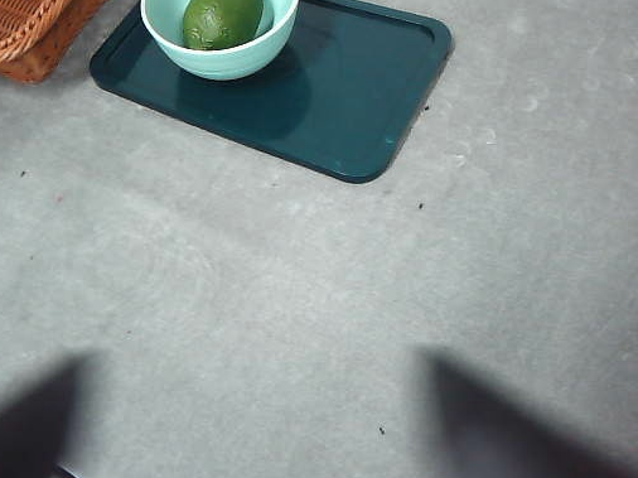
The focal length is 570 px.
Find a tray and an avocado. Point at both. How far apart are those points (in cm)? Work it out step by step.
Tray: pixel (333, 106), depth: about 44.0 cm
Avocado: pixel (223, 14), depth: about 43.2 cm
Difference in the image plane: about 10.8 cm
Depth difference = 44.0 - 43.2 = 0.8 cm
Total distance = sqrt(difference in the image plane^2 + depth difference^2) = sqrt(10.8^2 + 0.8^2) = 10.8 cm
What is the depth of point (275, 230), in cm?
39.7
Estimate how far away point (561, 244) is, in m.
0.368
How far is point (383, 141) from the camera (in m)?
0.414
